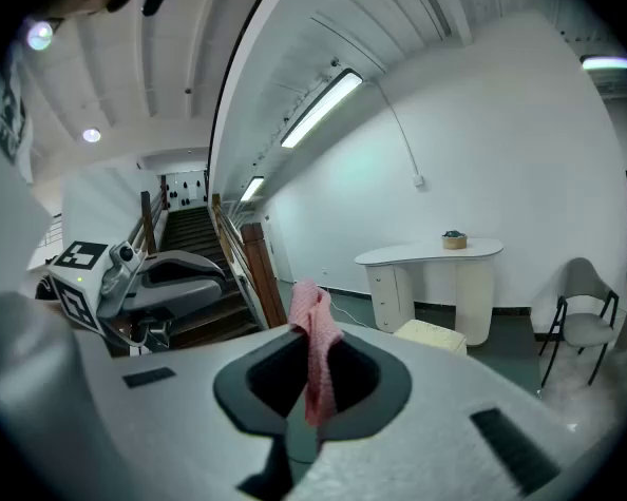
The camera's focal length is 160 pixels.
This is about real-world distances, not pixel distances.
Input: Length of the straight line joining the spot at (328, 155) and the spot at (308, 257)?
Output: 1.85 m
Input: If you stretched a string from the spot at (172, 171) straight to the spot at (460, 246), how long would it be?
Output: 8.20 m
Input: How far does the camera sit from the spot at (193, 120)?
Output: 3.38 m
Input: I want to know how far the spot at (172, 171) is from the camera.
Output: 4.64 m
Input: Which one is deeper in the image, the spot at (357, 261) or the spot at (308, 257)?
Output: the spot at (308, 257)
